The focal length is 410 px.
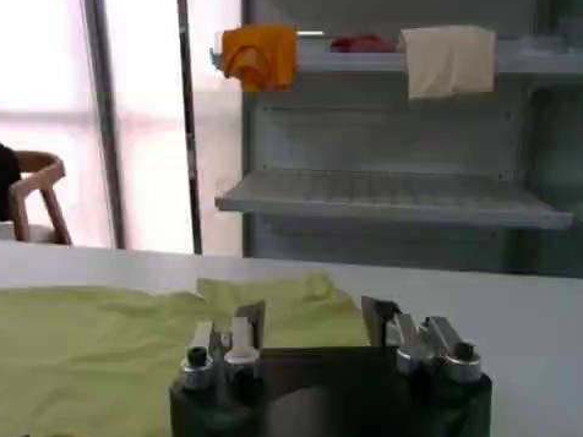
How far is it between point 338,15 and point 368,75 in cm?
21.0

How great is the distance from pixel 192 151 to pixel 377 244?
2.437 feet

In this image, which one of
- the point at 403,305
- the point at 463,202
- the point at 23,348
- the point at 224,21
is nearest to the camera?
the point at 23,348

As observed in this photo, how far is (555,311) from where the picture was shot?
1.329 feet

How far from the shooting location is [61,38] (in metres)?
1.733

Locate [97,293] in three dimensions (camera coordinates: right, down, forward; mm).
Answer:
(-206, 80, 436)

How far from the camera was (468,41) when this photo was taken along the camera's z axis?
2.971 feet

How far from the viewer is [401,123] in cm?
132.4

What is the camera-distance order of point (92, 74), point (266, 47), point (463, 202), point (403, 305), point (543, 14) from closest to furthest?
1. point (403, 305)
2. point (266, 47)
3. point (463, 202)
4. point (543, 14)
5. point (92, 74)

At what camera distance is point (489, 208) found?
1.013 meters

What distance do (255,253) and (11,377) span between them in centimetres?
121.8

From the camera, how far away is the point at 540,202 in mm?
1077

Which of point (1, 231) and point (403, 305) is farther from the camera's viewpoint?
point (1, 231)

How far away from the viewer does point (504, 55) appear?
930mm

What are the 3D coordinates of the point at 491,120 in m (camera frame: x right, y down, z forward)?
(0.640, -0.313, 1.272)

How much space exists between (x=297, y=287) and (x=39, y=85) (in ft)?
6.145

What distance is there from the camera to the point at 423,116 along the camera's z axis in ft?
4.280

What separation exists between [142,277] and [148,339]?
142mm

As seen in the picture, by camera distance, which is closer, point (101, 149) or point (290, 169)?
point (290, 169)

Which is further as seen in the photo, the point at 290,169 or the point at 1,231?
the point at 1,231

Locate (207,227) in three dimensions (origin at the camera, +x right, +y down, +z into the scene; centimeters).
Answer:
(-35.4, 3.7, 173.5)

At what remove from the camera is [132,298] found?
0.432 metres

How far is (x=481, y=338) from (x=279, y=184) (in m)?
0.932
